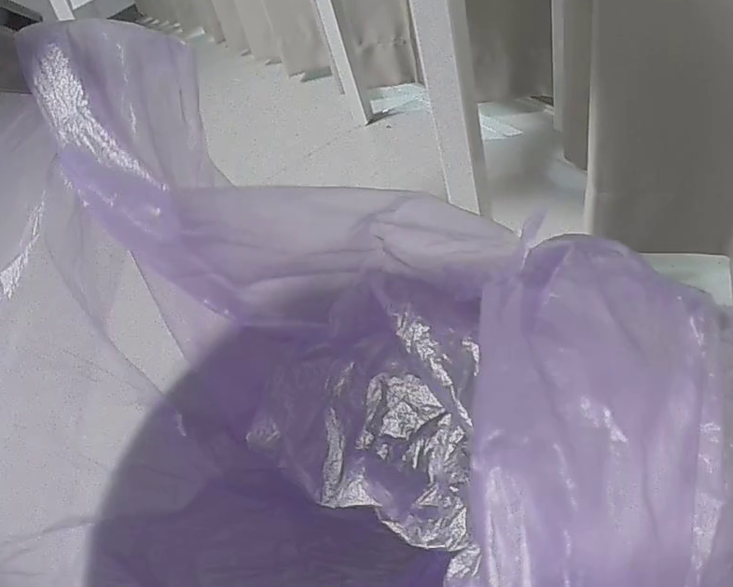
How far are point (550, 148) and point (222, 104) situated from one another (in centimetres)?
80.2

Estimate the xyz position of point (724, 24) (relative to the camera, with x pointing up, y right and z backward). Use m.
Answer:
(0.208, 0.232, -0.264)

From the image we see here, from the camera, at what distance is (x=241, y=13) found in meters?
1.123

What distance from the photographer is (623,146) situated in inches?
14.54

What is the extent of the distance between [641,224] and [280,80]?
0.938 metres

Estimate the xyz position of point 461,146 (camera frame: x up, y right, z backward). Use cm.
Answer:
(10.2, 6.1, -33.3)

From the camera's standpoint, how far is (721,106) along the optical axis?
0.305 m

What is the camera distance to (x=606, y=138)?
1.221 feet

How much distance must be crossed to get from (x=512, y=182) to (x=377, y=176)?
0.199 meters

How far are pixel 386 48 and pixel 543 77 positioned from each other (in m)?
0.268

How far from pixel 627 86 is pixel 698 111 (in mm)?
63

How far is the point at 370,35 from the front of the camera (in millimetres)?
766

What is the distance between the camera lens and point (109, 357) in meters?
0.642

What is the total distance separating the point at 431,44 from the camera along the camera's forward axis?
288 mm

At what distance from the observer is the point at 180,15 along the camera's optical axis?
178.6 cm

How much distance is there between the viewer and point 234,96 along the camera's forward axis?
1151mm

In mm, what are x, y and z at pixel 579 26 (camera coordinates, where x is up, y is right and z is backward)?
(291, 200, -452)
